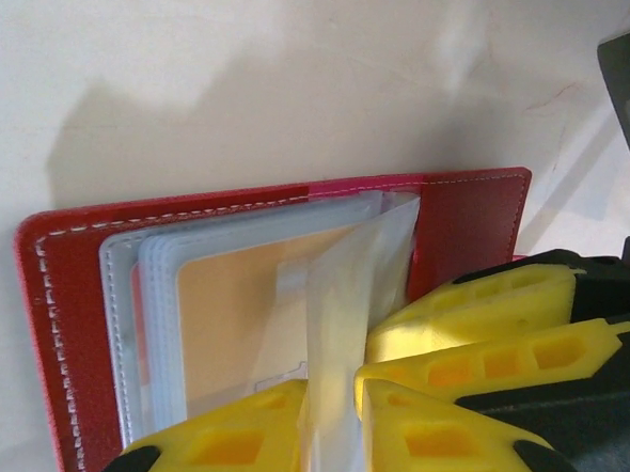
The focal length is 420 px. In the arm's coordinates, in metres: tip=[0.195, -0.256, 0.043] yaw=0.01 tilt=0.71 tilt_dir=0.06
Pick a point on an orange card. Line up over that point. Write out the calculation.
Orange card: at (226, 309)
Spot straight below the gripper: (289, 361)
Gap right in the image: about -0.015 m
Gap up in the image: about 0.022 m
Image right, in the arm's axes = (cos(yaw), sin(yaw)) = (cos(0.01), sin(0.01)) = (1.000, 0.010)
Image up, in the arm's axes = (-sin(yaw), cos(yaw)) = (-0.010, 1.000)
Move = gap right * image right + gap up * image up = -0.015 * (1.000, 0.010) + 0.022 * (-0.010, 1.000) = (-0.015, 0.022) m
New position = tip + move = (0.195, -0.256) + (-0.015, 0.022) = (0.180, -0.234) m
Length of the move = sqrt((-0.015)^2 + 0.022^2) = 0.027 m
Lined up before the move (within 0.02 m)? 0.027 >= 0.02, so no
